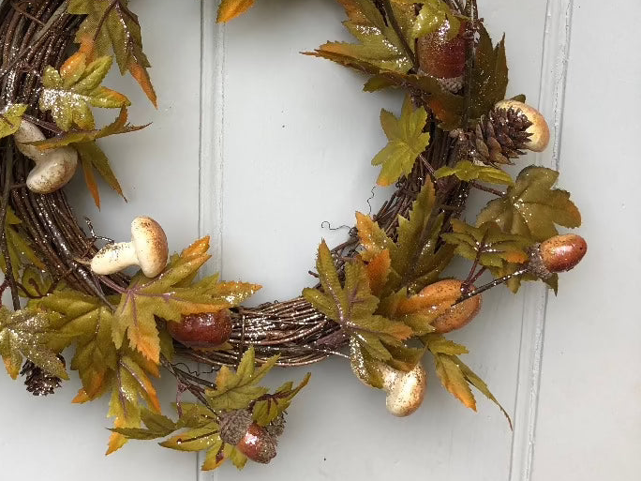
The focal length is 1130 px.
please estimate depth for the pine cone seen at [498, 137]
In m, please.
0.523 meters
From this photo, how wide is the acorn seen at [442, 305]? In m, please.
0.027 meters
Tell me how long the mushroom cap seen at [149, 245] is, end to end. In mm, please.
28 millimeters
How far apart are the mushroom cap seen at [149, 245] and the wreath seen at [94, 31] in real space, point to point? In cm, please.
10.4 centimeters
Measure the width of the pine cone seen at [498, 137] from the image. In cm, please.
2.5 centimeters
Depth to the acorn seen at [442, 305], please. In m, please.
0.559 meters
